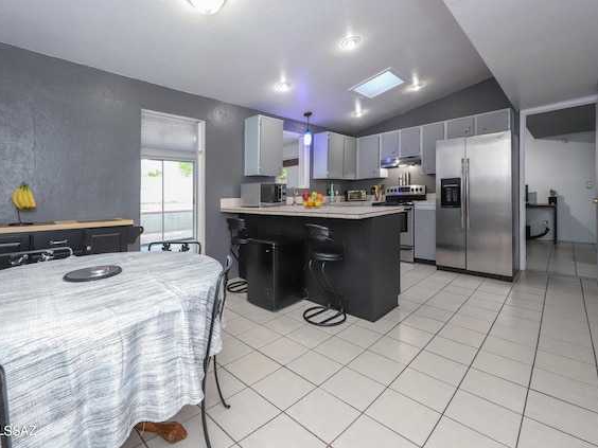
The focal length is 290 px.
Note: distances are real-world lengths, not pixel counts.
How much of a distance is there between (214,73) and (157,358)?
10.3ft

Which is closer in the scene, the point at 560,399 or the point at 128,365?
the point at 128,365

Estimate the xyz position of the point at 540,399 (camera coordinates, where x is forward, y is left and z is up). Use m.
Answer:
(1.71, -1.35, -0.99)

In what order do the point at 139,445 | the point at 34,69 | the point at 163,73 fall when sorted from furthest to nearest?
the point at 163,73, the point at 34,69, the point at 139,445

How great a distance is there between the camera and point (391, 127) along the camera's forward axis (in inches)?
227

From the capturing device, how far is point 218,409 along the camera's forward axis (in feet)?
5.19

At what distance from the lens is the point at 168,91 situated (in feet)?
11.1

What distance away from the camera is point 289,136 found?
16.9ft

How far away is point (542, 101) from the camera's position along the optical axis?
4088 millimetres

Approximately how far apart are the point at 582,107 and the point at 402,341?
513cm

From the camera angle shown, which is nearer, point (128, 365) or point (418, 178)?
point (128, 365)

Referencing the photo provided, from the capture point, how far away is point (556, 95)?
389 centimetres

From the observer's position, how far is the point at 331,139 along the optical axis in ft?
17.4

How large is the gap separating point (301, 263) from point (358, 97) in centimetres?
290

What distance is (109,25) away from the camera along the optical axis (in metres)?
2.32

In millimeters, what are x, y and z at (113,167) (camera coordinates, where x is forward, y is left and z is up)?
(2994, 1989, 603)

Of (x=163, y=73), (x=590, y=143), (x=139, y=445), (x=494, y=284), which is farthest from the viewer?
(x=590, y=143)

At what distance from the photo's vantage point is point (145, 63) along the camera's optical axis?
286 cm

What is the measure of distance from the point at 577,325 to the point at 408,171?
3568 mm

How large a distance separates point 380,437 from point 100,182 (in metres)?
3.23

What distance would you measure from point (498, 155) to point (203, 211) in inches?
159

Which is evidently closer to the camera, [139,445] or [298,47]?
[139,445]

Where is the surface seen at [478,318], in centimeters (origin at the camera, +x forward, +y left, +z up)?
(283, -169, -89)
